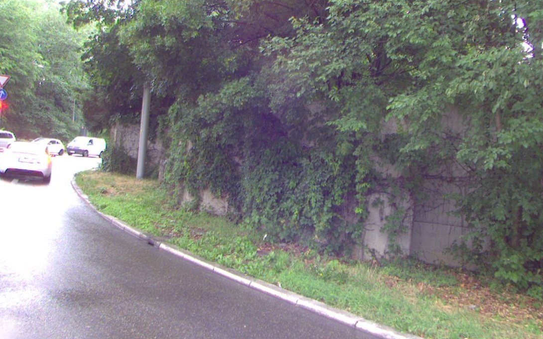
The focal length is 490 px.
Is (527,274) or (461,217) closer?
(527,274)

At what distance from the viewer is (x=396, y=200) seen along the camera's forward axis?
9.37 m

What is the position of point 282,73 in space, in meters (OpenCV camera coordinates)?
(0.16, -1.39, 7.45)

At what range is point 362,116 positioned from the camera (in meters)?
7.34

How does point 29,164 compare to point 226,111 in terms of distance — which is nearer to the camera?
point 226,111

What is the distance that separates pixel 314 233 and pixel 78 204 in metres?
8.12

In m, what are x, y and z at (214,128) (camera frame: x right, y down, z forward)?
(-1.14, -0.79, 9.88)

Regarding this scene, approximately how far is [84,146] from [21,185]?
33700mm

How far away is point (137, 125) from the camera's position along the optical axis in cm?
2513

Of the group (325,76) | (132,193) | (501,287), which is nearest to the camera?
(325,76)

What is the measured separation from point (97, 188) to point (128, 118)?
7522 mm

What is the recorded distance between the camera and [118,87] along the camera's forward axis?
24109mm

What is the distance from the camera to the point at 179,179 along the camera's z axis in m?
14.3

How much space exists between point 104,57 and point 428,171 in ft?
55.0

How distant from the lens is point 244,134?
9991mm

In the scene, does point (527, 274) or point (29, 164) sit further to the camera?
point (29, 164)

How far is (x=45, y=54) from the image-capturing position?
6432 centimetres

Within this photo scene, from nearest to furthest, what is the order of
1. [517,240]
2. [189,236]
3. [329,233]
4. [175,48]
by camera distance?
[517,240], [175,48], [329,233], [189,236]

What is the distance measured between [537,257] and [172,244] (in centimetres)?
645

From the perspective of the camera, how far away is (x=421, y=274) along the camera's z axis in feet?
27.6

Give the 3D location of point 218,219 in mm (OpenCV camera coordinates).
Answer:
(-1293, 1184, 12073)

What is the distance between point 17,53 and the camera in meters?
56.7

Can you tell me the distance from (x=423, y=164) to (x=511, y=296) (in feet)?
8.98
